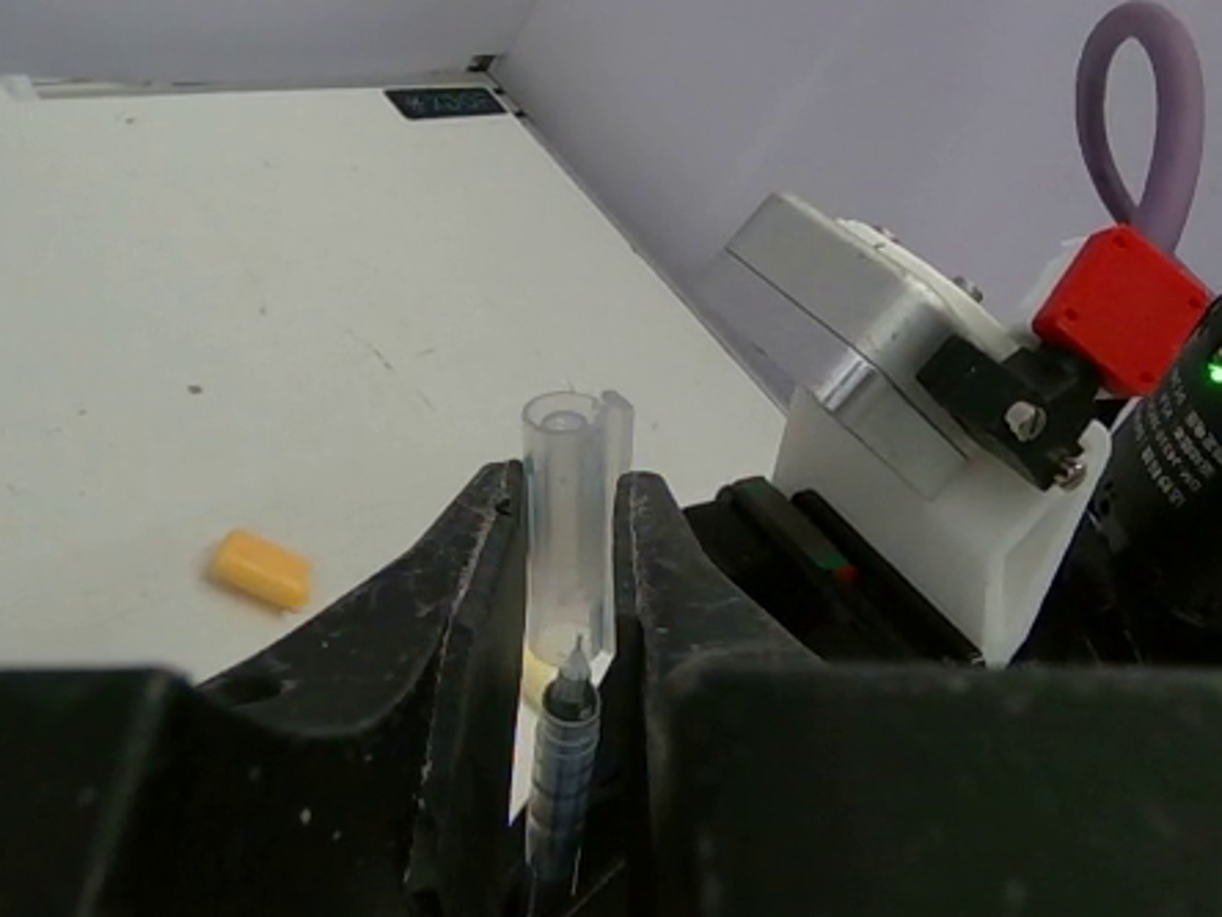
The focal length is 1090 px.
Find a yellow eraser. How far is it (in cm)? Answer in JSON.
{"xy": [257, 568], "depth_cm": 46.7}
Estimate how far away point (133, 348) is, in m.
0.53
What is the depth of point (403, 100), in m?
0.81
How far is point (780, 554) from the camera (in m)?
0.19
